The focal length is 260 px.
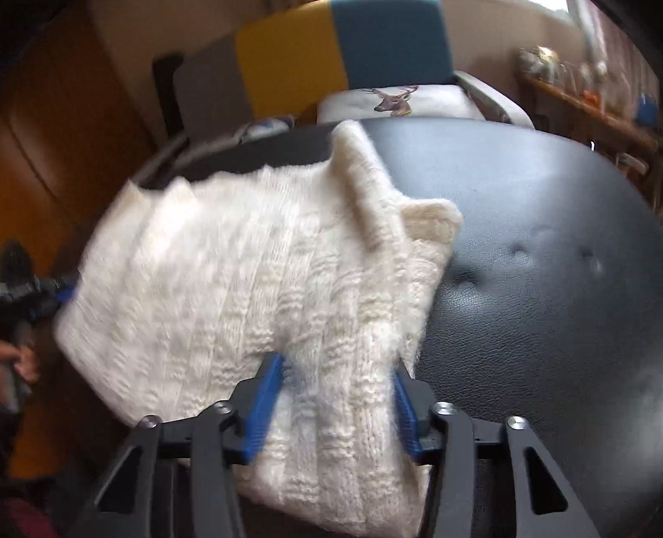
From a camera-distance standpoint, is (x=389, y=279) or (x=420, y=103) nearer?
(x=389, y=279)

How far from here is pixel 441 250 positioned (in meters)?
0.145

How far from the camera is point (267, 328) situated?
125 millimetres

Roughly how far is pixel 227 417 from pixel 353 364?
0.052 metres

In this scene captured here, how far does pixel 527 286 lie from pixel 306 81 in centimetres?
86.9

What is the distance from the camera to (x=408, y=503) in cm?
5.7

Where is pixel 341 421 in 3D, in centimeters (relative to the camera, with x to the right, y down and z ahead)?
(0.4, 5.3, 7.9)

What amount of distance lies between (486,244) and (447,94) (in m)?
0.642

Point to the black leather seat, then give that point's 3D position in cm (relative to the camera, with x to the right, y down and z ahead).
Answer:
(541, 247), at (16.3, -2.0, 15.1)

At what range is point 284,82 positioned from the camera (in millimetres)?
694

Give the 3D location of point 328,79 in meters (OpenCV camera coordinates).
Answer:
(-0.008, -0.624, 0.675)

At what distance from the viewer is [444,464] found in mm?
42

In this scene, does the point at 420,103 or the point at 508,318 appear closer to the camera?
the point at 508,318

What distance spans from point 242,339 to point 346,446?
7.7cm

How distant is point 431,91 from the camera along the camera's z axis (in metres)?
0.561

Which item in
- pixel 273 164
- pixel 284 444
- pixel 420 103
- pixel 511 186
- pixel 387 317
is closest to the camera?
pixel 284 444

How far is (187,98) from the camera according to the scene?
2.465 ft

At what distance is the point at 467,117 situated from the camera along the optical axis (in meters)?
0.500
